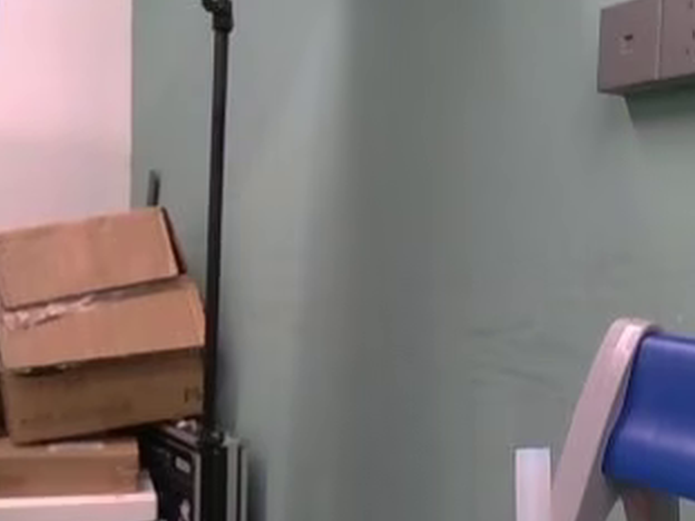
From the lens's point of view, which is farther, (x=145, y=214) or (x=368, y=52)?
(x=145, y=214)

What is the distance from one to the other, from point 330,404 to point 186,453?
0.377 meters

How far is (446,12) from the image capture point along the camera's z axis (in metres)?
1.234

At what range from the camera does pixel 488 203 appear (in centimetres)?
113.3

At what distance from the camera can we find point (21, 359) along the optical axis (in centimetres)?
176.4

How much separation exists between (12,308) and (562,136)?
1.210 meters

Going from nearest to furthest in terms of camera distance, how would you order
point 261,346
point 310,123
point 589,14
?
point 589,14, point 310,123, point 261,346

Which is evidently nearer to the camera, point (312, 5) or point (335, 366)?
point (335, 366)

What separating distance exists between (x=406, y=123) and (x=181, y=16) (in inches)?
46.32

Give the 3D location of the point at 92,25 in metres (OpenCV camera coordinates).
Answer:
(-0.686, -0.637, 2.629)

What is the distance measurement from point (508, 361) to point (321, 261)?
555 mm

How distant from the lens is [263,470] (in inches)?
70.34

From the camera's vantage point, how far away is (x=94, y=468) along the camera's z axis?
69.38 inches

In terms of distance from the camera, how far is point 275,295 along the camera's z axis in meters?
1.748

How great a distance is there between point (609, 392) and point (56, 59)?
2.452 metres

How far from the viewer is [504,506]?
3.541 feet

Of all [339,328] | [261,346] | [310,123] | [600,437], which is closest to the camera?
[600,437]

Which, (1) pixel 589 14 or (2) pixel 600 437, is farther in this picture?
(1) pixel 589 14

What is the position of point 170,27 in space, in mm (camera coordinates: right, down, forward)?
(-434, -580, 2386)

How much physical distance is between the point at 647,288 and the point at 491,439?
33.2 cm

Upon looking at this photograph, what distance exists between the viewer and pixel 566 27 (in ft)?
3.306

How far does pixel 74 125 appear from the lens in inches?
102.96

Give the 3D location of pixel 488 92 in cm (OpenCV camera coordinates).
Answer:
(18.4, -21.4, 114.2)
